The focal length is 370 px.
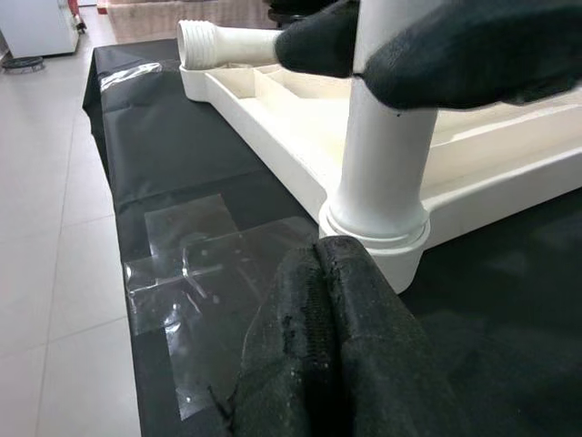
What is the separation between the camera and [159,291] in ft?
0.65

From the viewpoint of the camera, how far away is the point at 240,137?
1.128ft

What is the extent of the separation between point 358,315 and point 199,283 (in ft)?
0.50

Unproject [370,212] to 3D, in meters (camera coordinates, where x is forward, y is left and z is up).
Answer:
(0.165, -0.033, 0.004)

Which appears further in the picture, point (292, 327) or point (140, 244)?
point (140, 244)

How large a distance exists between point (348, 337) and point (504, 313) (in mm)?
158

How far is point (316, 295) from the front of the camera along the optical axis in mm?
70

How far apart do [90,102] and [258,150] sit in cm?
55.9

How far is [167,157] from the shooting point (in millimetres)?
317

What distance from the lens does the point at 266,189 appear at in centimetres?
27.7

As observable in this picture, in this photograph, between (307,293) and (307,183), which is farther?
(307,183)

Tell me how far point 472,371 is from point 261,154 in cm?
21.6

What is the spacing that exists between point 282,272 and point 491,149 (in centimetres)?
22.2

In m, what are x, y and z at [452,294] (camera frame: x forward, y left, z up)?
(0.194, -0.082, -0.038)

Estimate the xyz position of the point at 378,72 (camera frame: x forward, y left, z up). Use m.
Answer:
(0.093, -0.021, 0.038)

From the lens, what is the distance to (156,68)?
19.65 inches

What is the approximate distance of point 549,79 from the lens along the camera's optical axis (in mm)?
100

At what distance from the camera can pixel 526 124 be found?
246mm

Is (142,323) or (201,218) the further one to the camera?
(201,218)

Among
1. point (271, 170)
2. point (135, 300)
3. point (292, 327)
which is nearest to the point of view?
point (292, 327)

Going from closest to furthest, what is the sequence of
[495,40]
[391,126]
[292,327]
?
1. [292,327]
2. [495,40]
3. [391,126]

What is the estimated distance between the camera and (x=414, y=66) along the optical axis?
9.0 centimetres

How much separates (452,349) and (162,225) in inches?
7.23
